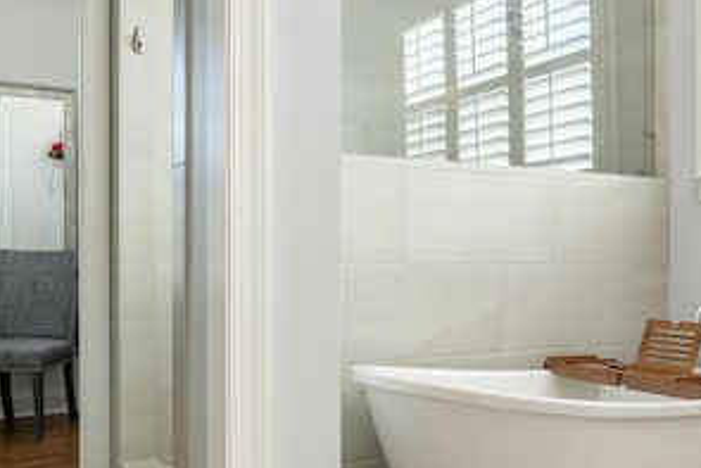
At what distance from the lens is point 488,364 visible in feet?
8.74

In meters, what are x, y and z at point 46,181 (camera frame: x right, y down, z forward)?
(-1.77, -0.30, 5.33)

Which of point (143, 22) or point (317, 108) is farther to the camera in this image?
point (143, 22)

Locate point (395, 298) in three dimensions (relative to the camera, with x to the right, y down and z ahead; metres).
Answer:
(0.14, 0.19, 2.53)

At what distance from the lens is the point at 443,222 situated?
2615mm

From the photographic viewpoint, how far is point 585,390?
2537mm

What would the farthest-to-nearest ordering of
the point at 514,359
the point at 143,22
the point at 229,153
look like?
the point at 143,22 > the point at 514,359 > the point at 229,153

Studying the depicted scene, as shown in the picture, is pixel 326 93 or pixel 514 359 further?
pixel 514 359

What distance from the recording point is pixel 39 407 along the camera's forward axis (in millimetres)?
4458

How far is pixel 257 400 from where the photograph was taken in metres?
1.67

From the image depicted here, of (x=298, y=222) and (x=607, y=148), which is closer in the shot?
(x=298, y=222)

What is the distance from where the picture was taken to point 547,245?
2.80m

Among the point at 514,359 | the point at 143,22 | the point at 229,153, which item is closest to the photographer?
the point at 229,153

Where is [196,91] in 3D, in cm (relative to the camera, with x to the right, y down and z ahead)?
(-37, -35, 218)

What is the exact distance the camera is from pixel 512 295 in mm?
2720

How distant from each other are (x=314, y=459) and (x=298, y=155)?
0.62 metres

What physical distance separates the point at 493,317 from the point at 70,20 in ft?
12.5

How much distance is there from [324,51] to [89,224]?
190cm

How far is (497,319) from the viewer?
8.83ft

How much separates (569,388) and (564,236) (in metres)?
0.54

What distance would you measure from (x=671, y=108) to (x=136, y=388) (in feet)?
7.34

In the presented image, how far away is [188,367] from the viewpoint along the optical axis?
2314 millimetres

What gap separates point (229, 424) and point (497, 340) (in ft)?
4.06
